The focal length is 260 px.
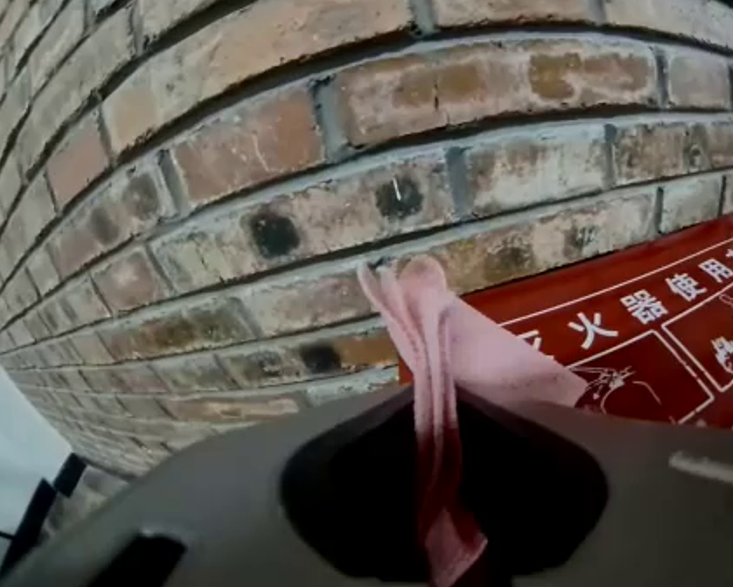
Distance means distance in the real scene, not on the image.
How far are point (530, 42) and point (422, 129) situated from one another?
8.8cm

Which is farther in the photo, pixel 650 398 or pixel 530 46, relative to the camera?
pixel 530 46

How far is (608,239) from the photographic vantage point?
152 mm

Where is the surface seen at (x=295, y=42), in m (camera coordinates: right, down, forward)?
(-0.049, -0.139, 0.112)

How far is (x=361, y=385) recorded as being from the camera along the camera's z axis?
0.847 feet

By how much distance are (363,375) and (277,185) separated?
178mm

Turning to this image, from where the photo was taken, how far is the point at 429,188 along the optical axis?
0.151m

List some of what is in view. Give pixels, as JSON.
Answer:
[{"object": "cloth", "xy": [446, 375]}, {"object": "box", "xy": [695, 331]}]

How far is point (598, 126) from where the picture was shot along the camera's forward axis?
11.0 centimetres

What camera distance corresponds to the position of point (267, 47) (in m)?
0.114

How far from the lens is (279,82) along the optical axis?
12.5cm

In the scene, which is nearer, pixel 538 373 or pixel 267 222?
pixel 538 373

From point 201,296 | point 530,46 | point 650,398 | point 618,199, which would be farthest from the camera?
point 201,296

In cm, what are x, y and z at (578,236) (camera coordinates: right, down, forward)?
(15.9, -4.0, 15.4)

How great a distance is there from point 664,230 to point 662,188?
0.044 meters

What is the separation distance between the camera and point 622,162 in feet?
0.389

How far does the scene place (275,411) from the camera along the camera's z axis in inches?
11.80

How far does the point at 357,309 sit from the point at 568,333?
145 millimetres
